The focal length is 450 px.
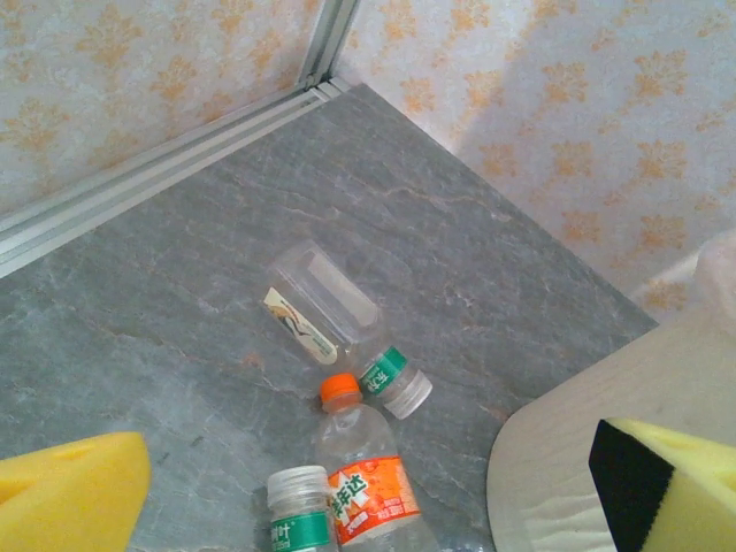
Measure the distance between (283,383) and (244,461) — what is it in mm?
66

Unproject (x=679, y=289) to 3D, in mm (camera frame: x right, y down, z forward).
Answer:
(415, 16, 587)

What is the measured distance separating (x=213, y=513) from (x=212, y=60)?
43.4cm

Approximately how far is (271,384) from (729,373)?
293 millimetres

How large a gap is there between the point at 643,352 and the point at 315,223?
1.017ft

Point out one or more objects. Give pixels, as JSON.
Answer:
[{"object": "clear green-banded bottle", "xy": [328, 311]}]

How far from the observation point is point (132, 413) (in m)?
0.31

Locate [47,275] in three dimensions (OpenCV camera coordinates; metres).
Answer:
(-0.236, -0.001, 0.336)

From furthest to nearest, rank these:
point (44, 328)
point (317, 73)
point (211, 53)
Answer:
point (317, 73)
point (211, 53)
point (44, 328)

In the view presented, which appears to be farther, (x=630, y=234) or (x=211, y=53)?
(x=630, y=234)

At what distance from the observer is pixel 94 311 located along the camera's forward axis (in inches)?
13.22

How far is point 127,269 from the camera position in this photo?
0.36 metres

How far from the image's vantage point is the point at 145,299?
1.169 ft

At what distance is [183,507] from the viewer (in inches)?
11.50

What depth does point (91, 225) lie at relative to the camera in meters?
0.37

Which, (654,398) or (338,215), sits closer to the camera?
(654,398)

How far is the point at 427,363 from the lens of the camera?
1.416 feet

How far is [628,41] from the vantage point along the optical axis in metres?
0.47
